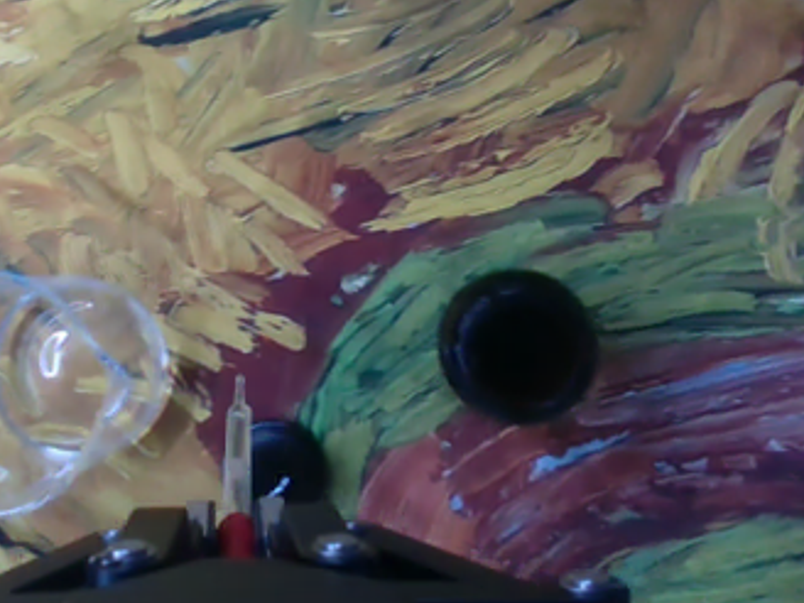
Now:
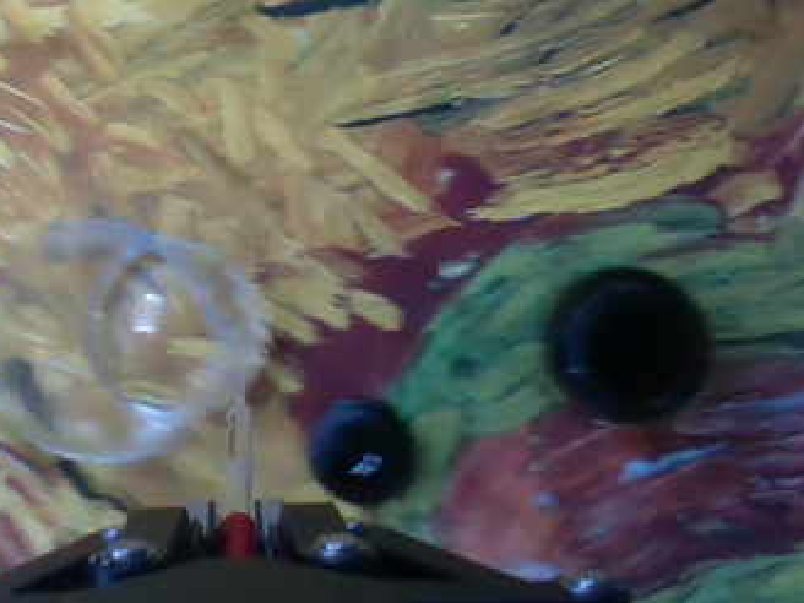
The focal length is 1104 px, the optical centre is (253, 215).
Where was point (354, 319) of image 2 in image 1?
[259, 341]
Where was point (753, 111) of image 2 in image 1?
[629, 102]
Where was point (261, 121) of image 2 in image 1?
[152, 151]
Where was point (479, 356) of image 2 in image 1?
[384, 367]
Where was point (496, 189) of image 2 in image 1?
[389, 200]
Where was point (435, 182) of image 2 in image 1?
[329, 198]
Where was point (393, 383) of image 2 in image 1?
[302, 402]
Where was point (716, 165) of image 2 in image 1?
[598, 158]
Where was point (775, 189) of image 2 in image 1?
[657, 177]
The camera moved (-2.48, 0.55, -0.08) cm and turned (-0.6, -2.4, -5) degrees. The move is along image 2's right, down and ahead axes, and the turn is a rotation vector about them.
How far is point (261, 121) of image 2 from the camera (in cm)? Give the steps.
In image 1: (152, 151)
Lens distortion: small
Corrected for the turn = (152, 151) rotated by (0.6, 2.4, 5) degrees = (205, 133)
Disparity in x = 205 − 261 = -56 px
Pixels from centre = 205 − 253 = -48 px
Depth = (focal length × move right − pixels from centre × move ahead) ÷ disparity = (1104 × (-2.48) − (-48) × (-0.08)) ÷ (-56) = (-2737.92 − 3.84) ÷ (-56) = -2741.76 ÷ (-56) = 49.0 cm
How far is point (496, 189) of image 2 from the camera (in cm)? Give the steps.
In image 1: (389, 200)
Lens distortion: small
Corrected for the turn = (389, 200) rotated by (0.6, 2.4, 5) degrees = (437, 202)
Disparity in x = 437 − 496 = -59 px
Pixels from centre = 437 − 253 = 184 px
Depth = (focal length × move right − pixels from centre × move ahead) ÷ disparity = (1104 × (-2.48) − 184 × (-0.08)) ÷ (-59) = (-2737.92 − (-14.72)) ÷ (-59) = -2723.2 ÷ (-59) = 46.2 cm
